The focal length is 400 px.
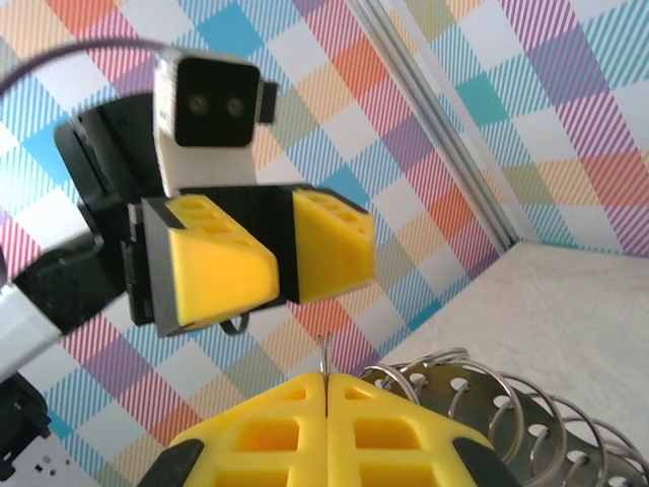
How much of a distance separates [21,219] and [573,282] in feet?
2.97

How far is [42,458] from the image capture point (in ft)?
1.34

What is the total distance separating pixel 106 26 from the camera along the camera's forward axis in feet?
2.16

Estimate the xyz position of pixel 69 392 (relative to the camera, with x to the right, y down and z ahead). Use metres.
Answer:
(-0.445, 0.262, 0.702)

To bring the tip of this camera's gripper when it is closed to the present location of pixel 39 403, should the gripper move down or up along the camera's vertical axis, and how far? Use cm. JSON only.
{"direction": "down", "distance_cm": 13.7}

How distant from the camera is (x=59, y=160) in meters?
0.66

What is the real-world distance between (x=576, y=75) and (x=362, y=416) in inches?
23.51

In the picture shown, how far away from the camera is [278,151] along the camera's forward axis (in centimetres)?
74.7

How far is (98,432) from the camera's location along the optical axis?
721 millimetres

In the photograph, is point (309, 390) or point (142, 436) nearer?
point (309, 390)

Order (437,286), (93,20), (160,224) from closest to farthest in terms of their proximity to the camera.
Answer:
1. (160,224)
2. (93,20)
3. (437,286)

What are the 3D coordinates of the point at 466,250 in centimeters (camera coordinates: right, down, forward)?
(32.1, 1.1, 86.6)

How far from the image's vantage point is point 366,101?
2.548 feet

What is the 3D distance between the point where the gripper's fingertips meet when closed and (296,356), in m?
0.73

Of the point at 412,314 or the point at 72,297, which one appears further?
the point at 412,314

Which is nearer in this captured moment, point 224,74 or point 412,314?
point 224,74

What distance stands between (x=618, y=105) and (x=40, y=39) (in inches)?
33.40

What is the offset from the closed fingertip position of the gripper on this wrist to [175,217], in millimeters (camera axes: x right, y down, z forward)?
(-54, -45, 53)

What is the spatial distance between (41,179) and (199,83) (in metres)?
0.64

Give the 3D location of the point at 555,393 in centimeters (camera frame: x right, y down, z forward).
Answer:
(28.8, 18.1, 48.2)

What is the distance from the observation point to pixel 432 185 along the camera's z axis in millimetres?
828

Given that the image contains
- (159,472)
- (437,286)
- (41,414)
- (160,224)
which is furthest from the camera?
(437,286)

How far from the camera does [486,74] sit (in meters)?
0.63

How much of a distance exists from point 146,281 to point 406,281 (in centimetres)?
70.3

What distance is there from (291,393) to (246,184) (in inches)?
5.84

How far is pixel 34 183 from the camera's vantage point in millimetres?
659

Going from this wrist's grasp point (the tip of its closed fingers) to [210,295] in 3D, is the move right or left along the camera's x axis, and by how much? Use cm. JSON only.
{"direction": "left", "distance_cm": 3.8}
